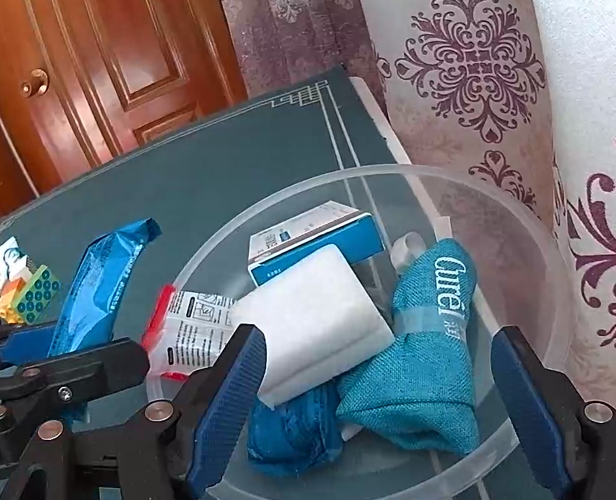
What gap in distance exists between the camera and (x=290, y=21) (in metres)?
0.51

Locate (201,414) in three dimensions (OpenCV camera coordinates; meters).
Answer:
(-0.025, 0.036, 0.082)

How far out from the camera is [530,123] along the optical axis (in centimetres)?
26.4

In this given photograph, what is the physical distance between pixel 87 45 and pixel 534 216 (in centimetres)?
104.4

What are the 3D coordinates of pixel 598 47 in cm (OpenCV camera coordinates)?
(7.0, -5.0, 7.0)

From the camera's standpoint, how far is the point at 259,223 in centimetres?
28.2

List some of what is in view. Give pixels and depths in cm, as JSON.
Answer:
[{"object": "bowl", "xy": [539, 239], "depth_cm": 17.8}, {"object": "red-and-white sachet", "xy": [185, 324], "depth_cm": 20.4}, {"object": "white foam block", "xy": [316, 331], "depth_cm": 14.9}, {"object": "teal cloth pouch", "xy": [427, 363], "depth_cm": 14.6}, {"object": "wooden door", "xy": [100, 10], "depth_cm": 76.1}, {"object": "white-and-blue box", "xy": [309, 239], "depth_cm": 19.0}]

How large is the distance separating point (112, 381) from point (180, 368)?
0.07 metres

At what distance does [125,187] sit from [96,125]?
58.3 centimetres

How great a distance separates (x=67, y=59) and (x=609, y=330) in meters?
1.14

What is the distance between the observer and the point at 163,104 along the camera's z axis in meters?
0.93

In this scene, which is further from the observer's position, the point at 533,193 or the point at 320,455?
the point at 533,193

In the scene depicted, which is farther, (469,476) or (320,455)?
(320,455)

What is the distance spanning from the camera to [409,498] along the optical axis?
115 mm

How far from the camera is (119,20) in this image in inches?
30.91

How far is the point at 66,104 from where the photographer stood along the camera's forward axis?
2.902ft

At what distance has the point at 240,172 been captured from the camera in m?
0.42

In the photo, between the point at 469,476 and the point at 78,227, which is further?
the point at 78,227
